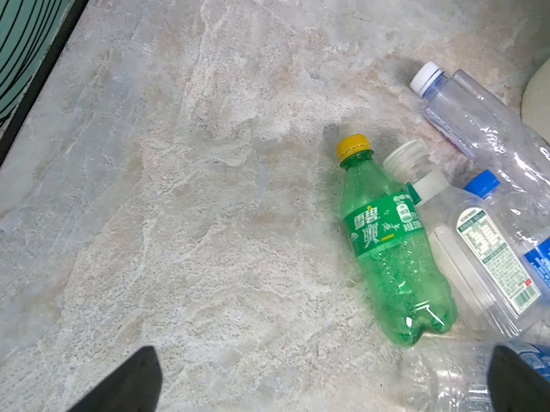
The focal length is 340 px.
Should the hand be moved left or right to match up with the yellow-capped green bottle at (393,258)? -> right
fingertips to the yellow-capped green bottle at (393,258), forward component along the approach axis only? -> ~5 inches
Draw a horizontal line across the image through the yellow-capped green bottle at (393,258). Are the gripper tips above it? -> no
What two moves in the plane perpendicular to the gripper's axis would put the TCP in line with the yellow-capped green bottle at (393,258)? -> 2 inches to the right, then 3 inches down
